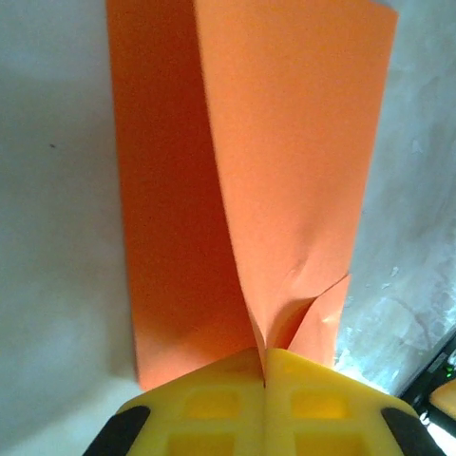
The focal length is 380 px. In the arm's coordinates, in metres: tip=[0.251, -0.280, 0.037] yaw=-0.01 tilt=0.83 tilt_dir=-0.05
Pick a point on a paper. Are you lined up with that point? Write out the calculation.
Paper: at (287, 161)
Spot straight below the gripper: (211, 329)
Offset right in the image: about 0.032 m
Offset up in the image: about 0.041 m
Image right, in the arm's axes = (cos(yaw), sin(yaw)) = (cos(-0.01), sin(-0.01)) = (1.000, -0.010)
Image up, in the arm's axes = (-sin(yaw), cos(yaw)) = (0.010, 1.000)
Move = offset right * image right + offset up * image up = 0.032 * (1.000, -0.010) + 0.041 * (0.010, 1.000) = (0.032, 0.041) m
Target = tip + move = (0.251, -0.280) + (0.032, 0.041) = (0.283, -0.239) m
Length of the move = sqrt(0.032^2 + 0.041^2) = 0.052 m
Lined up (within 0.02 m)? 0.052 >= 0.02, so no
